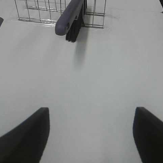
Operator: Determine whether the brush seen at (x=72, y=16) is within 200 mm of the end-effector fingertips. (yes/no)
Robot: no
